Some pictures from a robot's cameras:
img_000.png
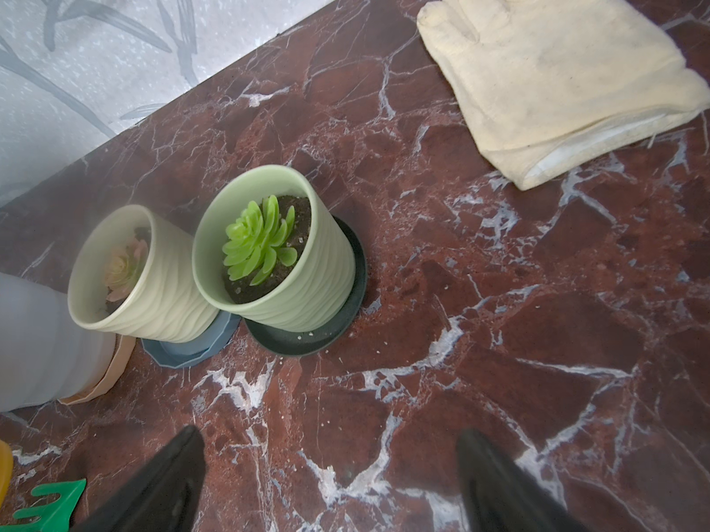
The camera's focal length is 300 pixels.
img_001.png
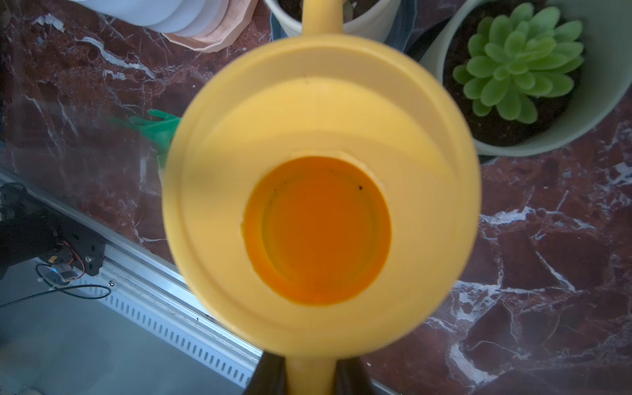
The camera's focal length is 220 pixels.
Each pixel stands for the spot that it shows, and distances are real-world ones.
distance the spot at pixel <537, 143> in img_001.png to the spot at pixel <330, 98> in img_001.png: 16.4 cm
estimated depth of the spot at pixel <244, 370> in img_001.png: 35.2 cm
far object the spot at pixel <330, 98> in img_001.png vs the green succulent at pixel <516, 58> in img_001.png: The green succulent at pixel <516, 58> in img_001.png
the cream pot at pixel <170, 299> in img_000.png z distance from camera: 23.8 cm
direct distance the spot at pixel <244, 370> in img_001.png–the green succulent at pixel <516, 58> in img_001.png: 45.7 cm
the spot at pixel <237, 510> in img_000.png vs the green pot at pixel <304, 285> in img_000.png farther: The spot at pixel <237, 510> in img_000.png
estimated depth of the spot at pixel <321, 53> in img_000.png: 38.6 cm
